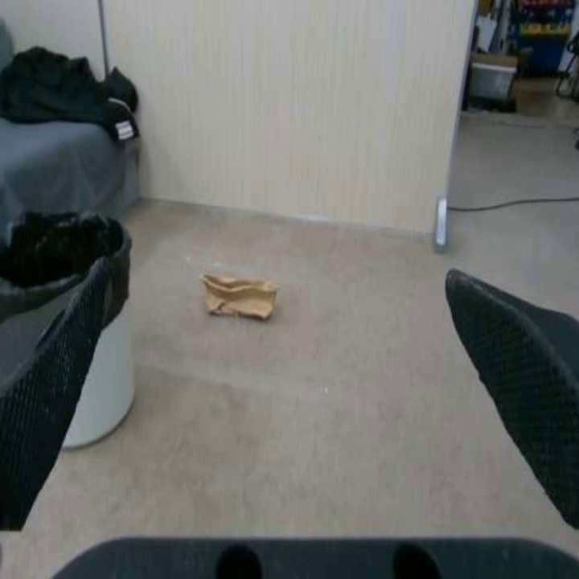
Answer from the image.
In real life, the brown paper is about 182 millimetres long.
